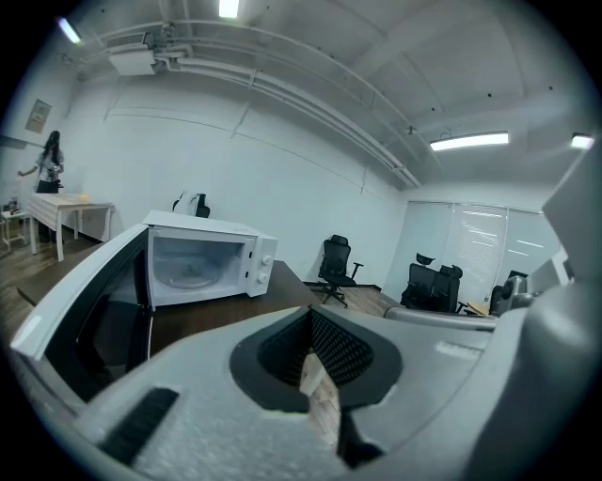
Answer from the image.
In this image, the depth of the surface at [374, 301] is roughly 2.58 meters.
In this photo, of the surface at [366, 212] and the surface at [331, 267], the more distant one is the surface at [366, 212].
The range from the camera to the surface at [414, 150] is 2.36 meters.
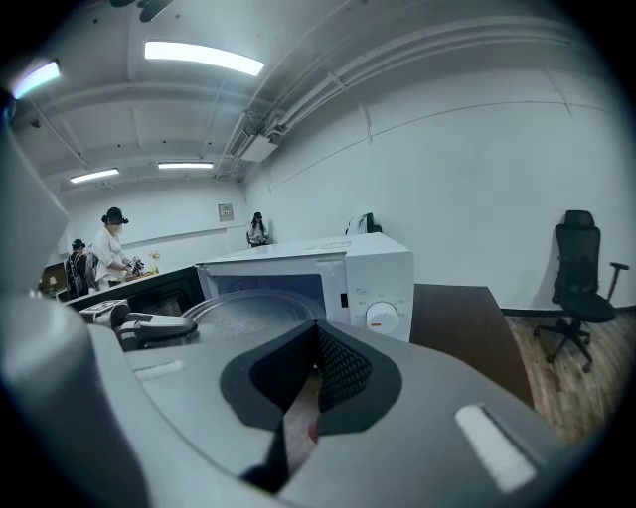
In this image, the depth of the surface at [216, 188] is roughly 4.14 meters.
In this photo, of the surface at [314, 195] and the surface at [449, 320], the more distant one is the surface at [314, 195].
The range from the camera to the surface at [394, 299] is 0.17 meters.
